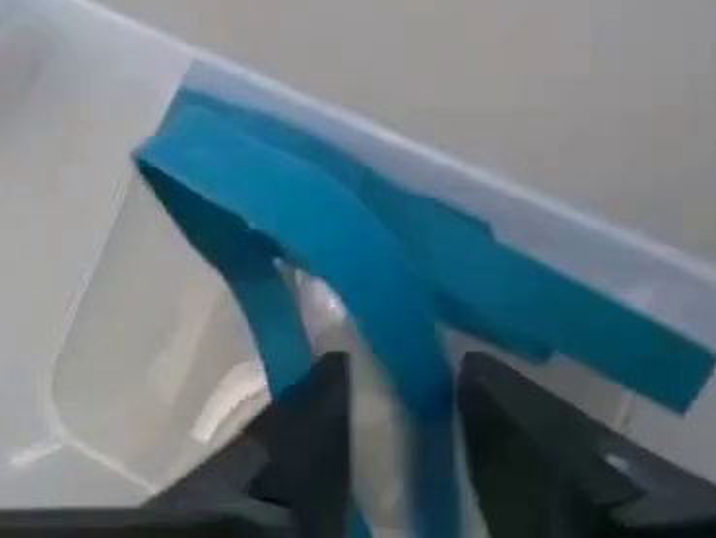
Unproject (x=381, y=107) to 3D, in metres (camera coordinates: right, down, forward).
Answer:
(0.007, -0.050, 0.196)

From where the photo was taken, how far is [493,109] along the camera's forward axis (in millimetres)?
189

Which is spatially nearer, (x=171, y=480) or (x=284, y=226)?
(x=284, y=226)

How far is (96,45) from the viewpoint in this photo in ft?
0.698

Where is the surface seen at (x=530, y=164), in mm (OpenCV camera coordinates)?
(51, -31, 188)

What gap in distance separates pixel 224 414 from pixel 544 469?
0.494 feet

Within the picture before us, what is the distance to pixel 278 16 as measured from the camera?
20.1 centimetres

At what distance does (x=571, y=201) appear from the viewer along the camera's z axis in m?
0.186

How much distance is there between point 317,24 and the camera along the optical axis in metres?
0.199

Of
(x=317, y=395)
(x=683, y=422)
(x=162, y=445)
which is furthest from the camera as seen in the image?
(x=162, y=445)

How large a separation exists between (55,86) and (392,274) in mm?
171

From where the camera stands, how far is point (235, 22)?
203 millimetres

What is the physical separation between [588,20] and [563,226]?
0.060 metres

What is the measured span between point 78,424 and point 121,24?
0.137 metres

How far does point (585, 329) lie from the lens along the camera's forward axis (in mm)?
111

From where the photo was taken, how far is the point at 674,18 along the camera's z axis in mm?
180

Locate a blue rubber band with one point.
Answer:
[305,232]

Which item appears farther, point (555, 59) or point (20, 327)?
point (20, 327)
